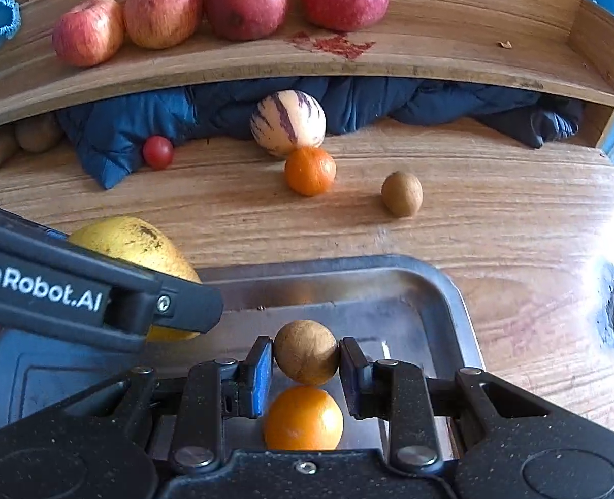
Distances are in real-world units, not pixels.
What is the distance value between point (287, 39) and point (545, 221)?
23.6cm

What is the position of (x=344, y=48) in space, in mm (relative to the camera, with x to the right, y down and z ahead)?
(27, -148, 251)

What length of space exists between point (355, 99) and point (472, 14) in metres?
0.17

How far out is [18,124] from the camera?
0.26 m

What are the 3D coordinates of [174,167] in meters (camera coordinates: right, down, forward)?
(-0.100, -0.062, 0.270)

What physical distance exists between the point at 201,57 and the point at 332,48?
0.314 ft

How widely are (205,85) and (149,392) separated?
9.22 inches

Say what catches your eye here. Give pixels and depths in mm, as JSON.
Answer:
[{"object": "counter", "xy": [480, 210], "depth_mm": 243}, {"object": "shelf", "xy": [454, 53], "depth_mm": 255}, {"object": "orange", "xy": [303, 419], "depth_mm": 139}, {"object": "metal tray", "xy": [424, 292], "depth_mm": 196}, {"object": "small brown round fruit", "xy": [305, 353], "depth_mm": 134}, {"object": "mandarin", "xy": [310, 171], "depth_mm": 233}]

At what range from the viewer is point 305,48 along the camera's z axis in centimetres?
25.0

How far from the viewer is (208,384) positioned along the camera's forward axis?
0.270 ft

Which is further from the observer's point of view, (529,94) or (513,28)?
(513,28)

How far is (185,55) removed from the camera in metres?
0.25

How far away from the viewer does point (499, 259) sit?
21.9 cm

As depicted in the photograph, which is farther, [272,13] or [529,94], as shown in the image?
[529,94]

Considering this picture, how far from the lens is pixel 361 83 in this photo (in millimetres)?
266

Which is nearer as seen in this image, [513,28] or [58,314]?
[58,314]

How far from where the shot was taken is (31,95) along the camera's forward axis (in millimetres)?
236

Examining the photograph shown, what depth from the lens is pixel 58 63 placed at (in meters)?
0.26
